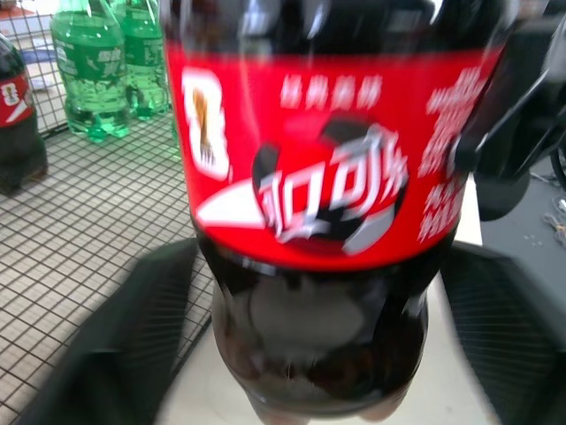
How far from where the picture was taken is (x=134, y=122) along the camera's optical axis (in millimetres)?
402

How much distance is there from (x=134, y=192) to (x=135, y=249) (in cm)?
7.1

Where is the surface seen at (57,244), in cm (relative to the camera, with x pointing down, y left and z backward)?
(2.3, 16.8, -26.1)

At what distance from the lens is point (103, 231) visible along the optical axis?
0.912ft

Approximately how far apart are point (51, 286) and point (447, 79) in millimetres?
266

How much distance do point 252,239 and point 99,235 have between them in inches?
9.84

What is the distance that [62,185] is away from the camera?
30.7 centimetres

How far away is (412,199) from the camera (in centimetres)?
6.2

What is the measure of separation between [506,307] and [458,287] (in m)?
0.02

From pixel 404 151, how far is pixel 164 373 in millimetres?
63

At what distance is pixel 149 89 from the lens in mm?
381

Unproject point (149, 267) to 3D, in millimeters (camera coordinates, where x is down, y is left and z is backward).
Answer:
(11, 28, -74)

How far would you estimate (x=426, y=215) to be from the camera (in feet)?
0.21

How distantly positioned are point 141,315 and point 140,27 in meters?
0.35

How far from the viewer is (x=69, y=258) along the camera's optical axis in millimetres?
253

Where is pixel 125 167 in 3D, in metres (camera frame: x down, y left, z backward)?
(-0.046, 0.153, -0.342)

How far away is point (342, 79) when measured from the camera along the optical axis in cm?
5.2

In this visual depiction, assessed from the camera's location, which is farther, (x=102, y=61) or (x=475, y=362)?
(x=102, y=61)

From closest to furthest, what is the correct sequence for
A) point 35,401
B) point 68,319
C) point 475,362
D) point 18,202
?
1. point 35,401
2. point 475,362
3. point 68,319
4. point 18,202

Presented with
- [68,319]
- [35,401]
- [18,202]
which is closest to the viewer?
[35,401]

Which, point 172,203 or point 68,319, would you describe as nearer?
point 68,319

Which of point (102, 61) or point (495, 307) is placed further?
point (102, 61)

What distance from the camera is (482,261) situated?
0.08 m
